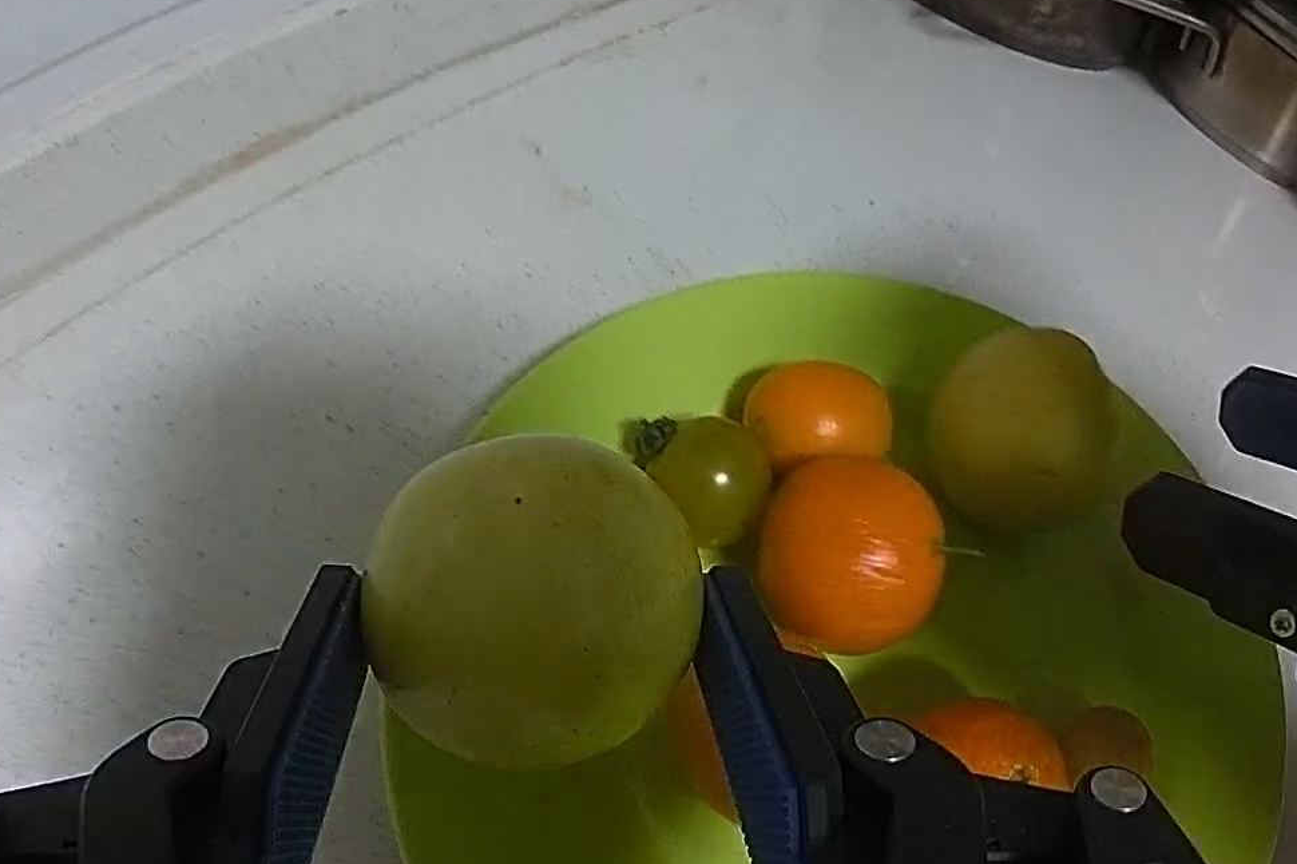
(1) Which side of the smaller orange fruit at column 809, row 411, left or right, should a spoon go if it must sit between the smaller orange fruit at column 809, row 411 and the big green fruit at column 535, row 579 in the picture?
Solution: Left
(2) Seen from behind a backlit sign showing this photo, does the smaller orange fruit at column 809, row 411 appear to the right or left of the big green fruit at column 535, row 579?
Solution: Left
